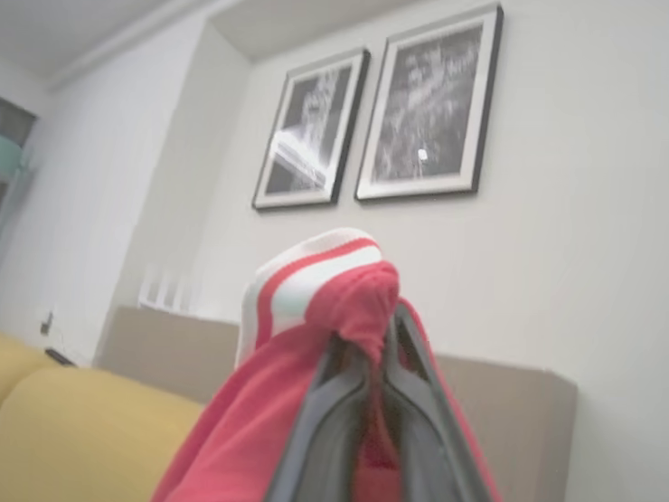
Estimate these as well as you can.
**Question:** At what distance from the camera does the point at x=602, y=331 appear?
[1] 0.90 m
[2] 0.47 m
**Answer:** 1

**Question:** Of the two, the point at x=489, y=294 and the point at x=191, y=114, which is closest to the camera?
[1] the point at x=191, y=114
[2] the point at x=489, y=294
**Answer:** 2

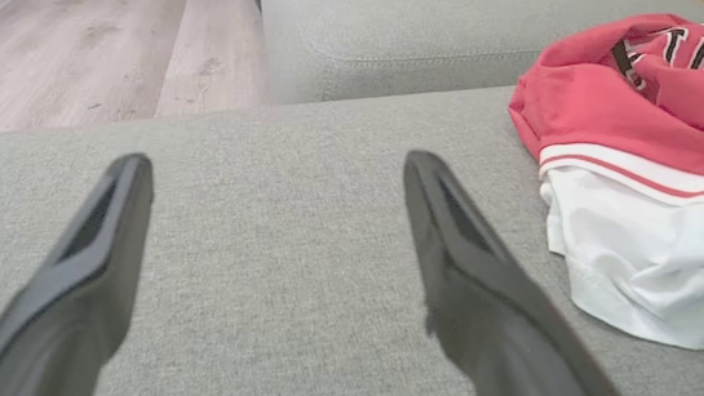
**Question:** At what distance from the camera does the point at x=213, y=201 appear?
[1] 0.17 m
[2] 0.12 m
[3] 0.34 m
[4] 0.24 m
**Answer:** 3

**Question:** Of the two, the point at x=456, y=257 and the point at x=8, y=266, which is closest to the camera?
[1] the point at x=8, y=266
[2] the point at x=456, y=257
**Answer:** 2

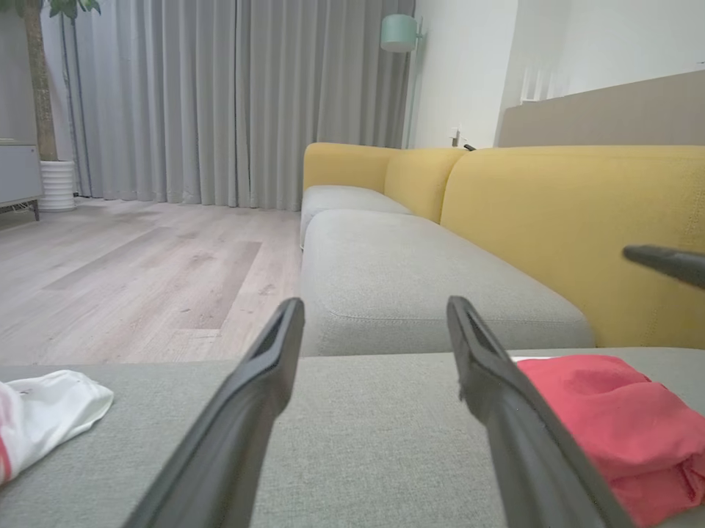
**Question:** At what distance from the camera does the yellow backrest at pixel x=608, y=221 appear?
[1] 0.47 m
[2] 0.31 m
[3] 0.21 m
[4] 0.71 m
**Answer:** 4

**Question:** Of the two, the point at x=595, y=46 and the point at x=149, y=188, which is closest to the camera?
[1] the point at x=595, y=46
[2] the point at x=149, y=188
**Answer:** 1

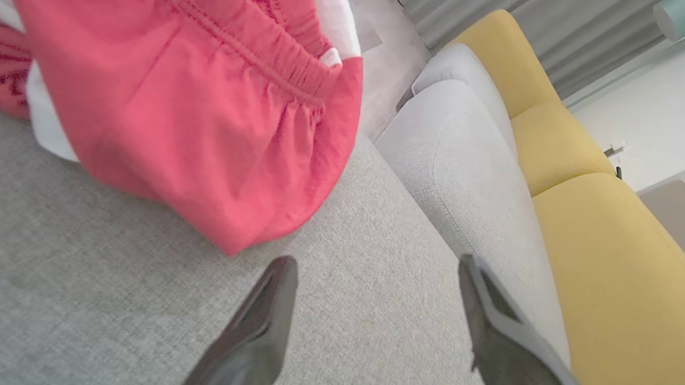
**Question:** At what distance from the camera does the garment at pixel x=176, y=78 appear?
[1] 0.27 m
[2] 0.06 m
[3] 0.13 m
**Answer:** 3

**Question:** Of the two, the point at x=565, y=216 and the point at x=41, y=133, which is closest to the camera?
[1] the point at x=565, y=216
[2] the point at x=41, y=133
**Answer:** 2

